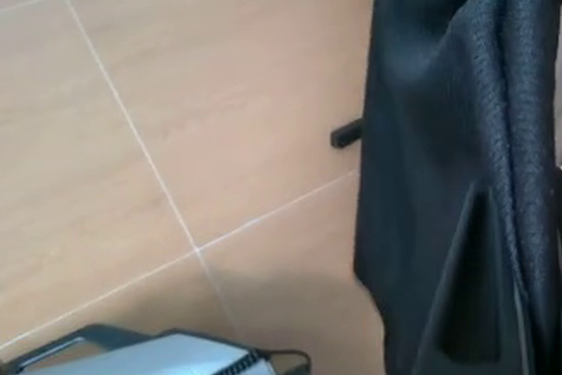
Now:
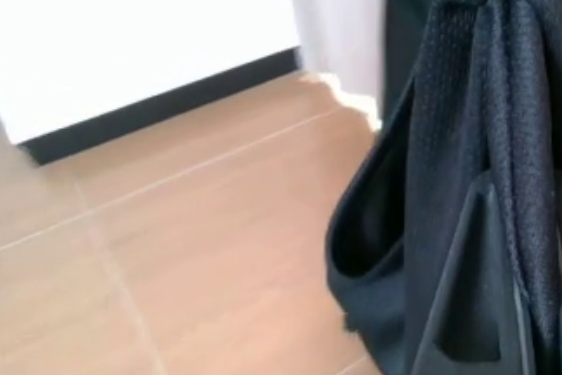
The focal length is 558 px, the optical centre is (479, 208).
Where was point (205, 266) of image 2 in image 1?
[192, 65]
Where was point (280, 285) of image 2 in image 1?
[268, 94]
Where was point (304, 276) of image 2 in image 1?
[293, 88]
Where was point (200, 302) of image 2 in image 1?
[187, 102]
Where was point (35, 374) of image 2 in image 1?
[26, 152]
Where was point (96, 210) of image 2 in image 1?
out of view
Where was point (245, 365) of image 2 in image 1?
[233, 168]
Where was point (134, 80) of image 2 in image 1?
out of view
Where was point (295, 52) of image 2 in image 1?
out of view
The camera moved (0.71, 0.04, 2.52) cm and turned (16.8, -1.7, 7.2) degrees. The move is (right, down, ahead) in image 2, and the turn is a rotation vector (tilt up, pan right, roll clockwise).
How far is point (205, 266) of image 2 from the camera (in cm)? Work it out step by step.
In image 1: (192, 65)
Lens distortion: small
Corrected for the turn = (192, 65) rotated by (-16.8, 1.7, -7.2) degrees = (214, 267)
Disparity in x = 214 - 205 = 9 px, too small to triangulate
Depth ~ 138.6 cm
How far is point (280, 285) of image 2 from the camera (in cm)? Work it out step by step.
In image 1: (268, 94)
Lens distortion: small
Corrected for the turn = (268, 94) rotated by (-16.8, 1.7, -7.2) degrees = (287, 285)
Disparity in x = 287 - 280 = 7 px, too small to triangulate
Depth ~ 136.8 cm
